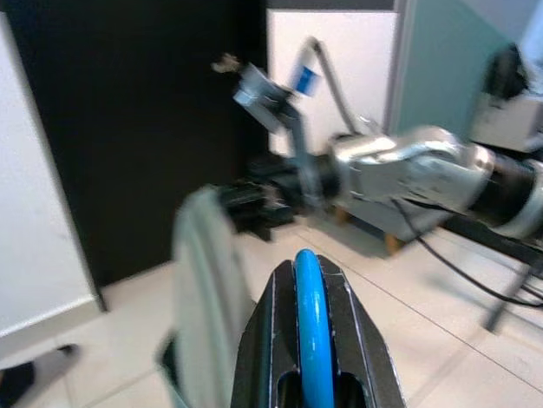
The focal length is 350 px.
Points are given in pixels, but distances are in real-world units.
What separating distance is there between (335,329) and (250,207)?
25.4 centimetres

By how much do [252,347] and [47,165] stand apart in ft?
3.539

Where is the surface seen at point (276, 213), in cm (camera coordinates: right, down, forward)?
(0.4, 0.8, 32.3)

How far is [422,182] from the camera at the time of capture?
0.304m

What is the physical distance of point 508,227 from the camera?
307 mm

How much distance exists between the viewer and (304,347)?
0.069 meters

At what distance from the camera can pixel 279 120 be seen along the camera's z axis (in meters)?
0.326

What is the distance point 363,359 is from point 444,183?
269 millimetres

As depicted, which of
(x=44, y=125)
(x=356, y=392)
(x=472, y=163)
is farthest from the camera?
(x=44, y=125)

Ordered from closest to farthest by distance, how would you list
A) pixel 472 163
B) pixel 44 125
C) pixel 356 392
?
pixel 356 392 < pixel 472 163 < pixel 44 125

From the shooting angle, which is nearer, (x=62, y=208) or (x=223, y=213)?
(x=223, y=213)

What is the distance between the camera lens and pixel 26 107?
91.7 cm

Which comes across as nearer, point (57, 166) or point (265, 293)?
point (265, 293)

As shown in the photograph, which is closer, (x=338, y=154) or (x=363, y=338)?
(x=363, y=338)

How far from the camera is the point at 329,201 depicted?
0.327 meters

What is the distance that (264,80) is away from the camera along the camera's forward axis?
31.1cm

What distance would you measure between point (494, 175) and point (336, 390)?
0.294 meters

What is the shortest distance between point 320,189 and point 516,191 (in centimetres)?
16.3

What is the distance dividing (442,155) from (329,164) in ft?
0.312

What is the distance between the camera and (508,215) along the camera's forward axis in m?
0.301

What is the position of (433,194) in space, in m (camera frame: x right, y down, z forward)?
(0.142, -0.009, 0.309)

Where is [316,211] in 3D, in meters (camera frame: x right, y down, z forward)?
(0.040, 0.006, 0.319)

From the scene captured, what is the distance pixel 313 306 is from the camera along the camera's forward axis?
0.076 m
